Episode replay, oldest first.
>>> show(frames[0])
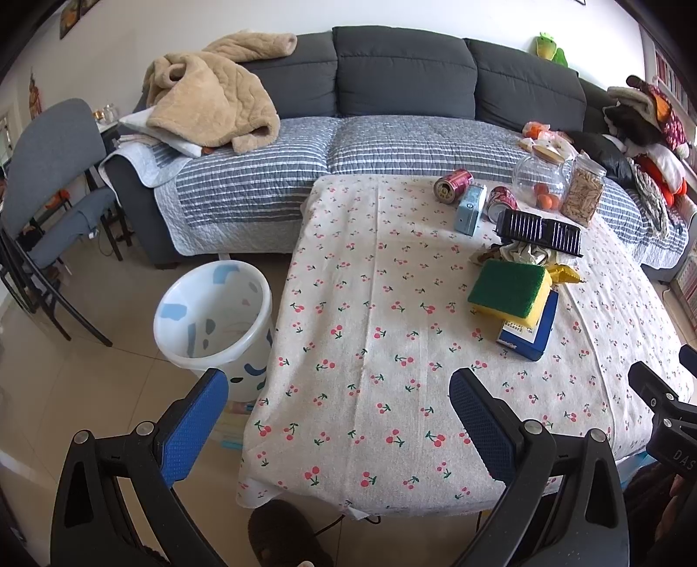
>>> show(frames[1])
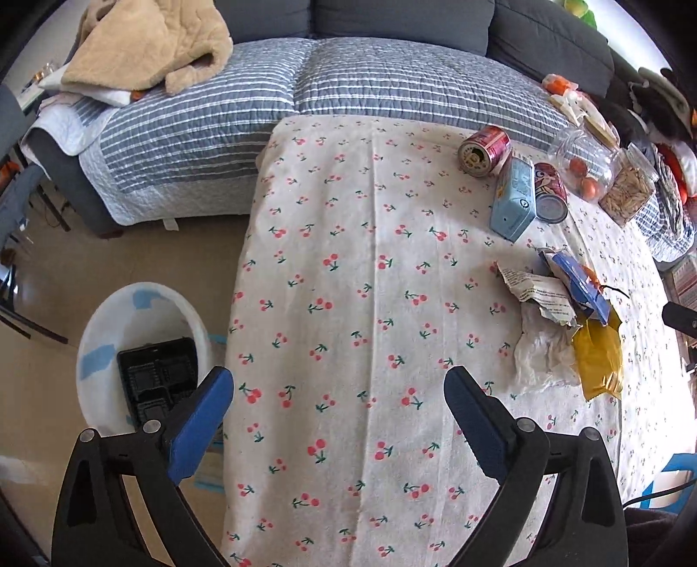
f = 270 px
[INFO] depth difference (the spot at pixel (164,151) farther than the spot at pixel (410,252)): 14 cm.
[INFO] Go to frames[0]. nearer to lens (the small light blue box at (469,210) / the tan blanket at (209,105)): The small light blue box.
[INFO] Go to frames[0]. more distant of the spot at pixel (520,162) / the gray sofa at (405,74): The gray sofa at (405,74).
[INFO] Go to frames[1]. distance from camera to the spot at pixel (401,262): 22 cm.
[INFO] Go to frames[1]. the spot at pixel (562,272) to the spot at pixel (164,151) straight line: 62 cm.
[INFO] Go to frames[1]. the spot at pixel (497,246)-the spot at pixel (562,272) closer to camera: The spot at pixel (562,272).
